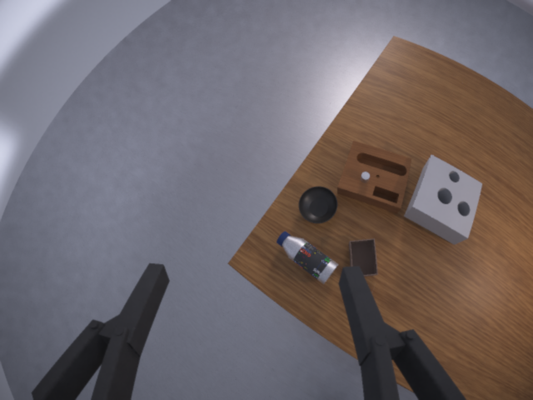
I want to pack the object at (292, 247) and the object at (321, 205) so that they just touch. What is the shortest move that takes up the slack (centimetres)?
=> 3.7
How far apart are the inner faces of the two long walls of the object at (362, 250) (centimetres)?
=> 4.6
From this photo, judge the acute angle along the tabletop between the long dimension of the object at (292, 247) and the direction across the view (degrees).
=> 40
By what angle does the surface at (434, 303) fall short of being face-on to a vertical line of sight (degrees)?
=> 0
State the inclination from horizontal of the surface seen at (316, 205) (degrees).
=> 1
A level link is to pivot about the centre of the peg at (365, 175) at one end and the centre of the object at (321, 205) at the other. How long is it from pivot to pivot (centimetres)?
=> 11.1
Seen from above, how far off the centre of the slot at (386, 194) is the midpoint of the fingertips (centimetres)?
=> 23.7
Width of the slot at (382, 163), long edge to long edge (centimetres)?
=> 2.7
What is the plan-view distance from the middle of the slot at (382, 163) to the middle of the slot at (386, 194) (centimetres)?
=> 7.0
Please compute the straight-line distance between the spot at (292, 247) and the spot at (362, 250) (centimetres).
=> 14.5
